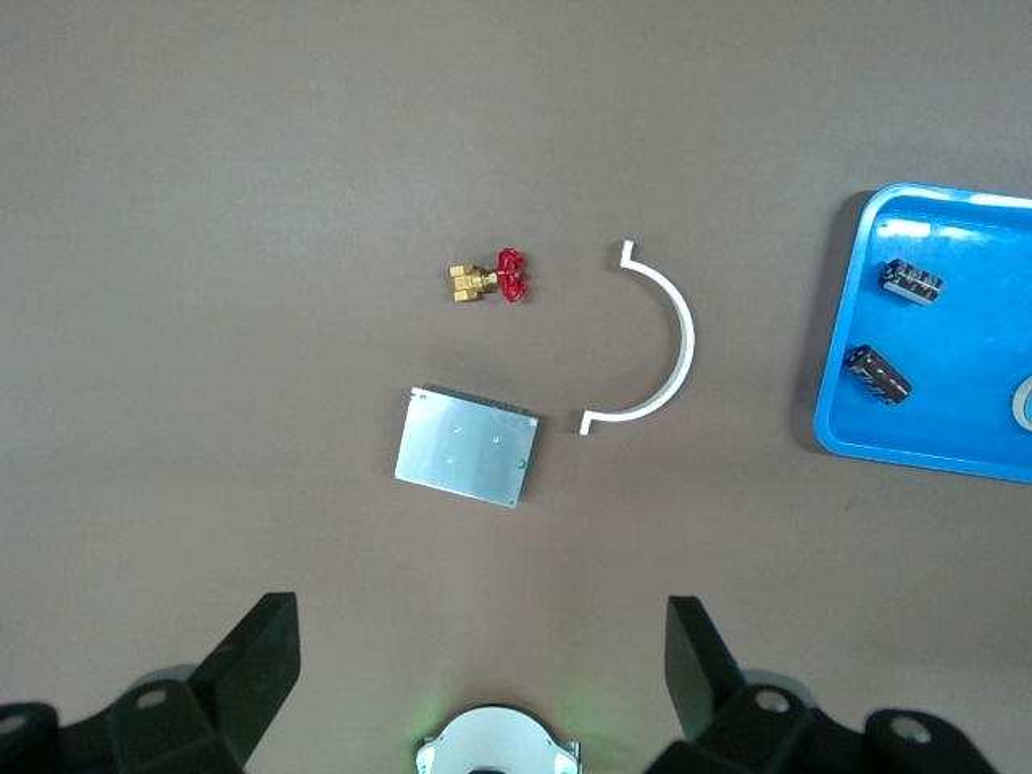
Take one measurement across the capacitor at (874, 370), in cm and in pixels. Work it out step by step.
Real size ≈ 6.6 cm
Opposite edges: (853, 349), (902, 398)
Size in pixels = √((902 − 853)² + (398 − 349)²) = 69 px
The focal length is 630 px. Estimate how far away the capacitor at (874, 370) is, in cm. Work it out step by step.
Distance = focal length × real size / size in pixels = 630 × 6.6 / 69 = 60.3 cm
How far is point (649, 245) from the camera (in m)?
0.622
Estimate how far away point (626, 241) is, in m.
0.600
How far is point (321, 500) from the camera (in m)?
0.693
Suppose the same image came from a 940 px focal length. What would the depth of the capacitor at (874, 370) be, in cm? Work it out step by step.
Distance = focal length × real size / size in pixels = 940 × 6.6 / 69 = 89.9 cm
